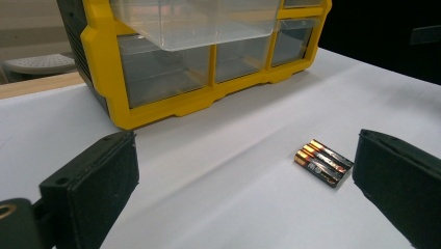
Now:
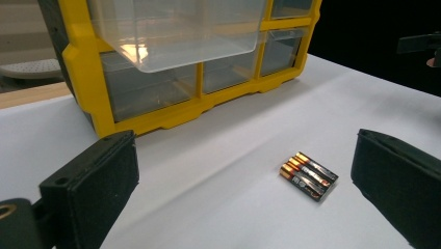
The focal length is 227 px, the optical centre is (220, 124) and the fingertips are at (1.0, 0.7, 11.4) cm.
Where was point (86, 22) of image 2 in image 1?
[106, 4]
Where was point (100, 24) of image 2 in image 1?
[119, 5]
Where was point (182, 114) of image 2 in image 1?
[194, 102]
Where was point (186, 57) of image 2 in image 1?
[206, 38]
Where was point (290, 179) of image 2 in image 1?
[306, 165]
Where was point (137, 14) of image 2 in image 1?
out of view
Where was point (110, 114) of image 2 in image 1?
[126, 99]
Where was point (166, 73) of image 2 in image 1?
[179, 62]
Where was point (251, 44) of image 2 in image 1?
[267, 27]
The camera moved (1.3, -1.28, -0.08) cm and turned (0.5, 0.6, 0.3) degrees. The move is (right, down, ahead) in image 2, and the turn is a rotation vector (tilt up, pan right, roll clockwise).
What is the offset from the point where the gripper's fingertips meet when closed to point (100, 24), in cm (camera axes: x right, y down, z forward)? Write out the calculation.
Match in image 1: (119, 5)
Lens distortion: small
Without the rotation = (119, 5) rotated by (-0.5, -0.6, -0.3) degrees = (116, 7)
Parallax in y = 7 - 24 = -17 px
Pixels from centre = 7 - 124 = -117 px
Depth = (focal length * move down - pixels from centre * move ahead) / parallax = (227 * (-1.28) - (-117) * (-0.08)) / (-17) = (-290.56 - 9.36) / (-17) = -299.92 / (-17) = 17.6 cm
Right of the camera ~ -9.5 cm
Down from the camera ~ -7.9 cm
Offset = (right, down, depth) - fingertips = (-9.5, -7.9, 17.6) - (1.0, 0.7, 11.4) = (-10.5, -8.6, 6.2) cm
Between the fingers? no
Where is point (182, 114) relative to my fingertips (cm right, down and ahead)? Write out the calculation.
Match in image 1: (194, 102)
Lens distortion: small, but there's too little parallax to triangulate reliably
Depth by eye ~ 29.8 cm
Right of the camera = (x - centre x) * depth / focal length = (182 - 220) * 29.8 / 227 = -5.0 cm
Down from the camera = (y - centre y) * depth / focal length = (114 - 124) * 29.8 / 227 = -1.3 cm
Offset = (right, down, depth) - fingertips = (-5.0, -1.3, 29.8) - (1.0, 0.7, 11.4) = (-6.0, -2.0, 18.4) cm
Between the fingers? no
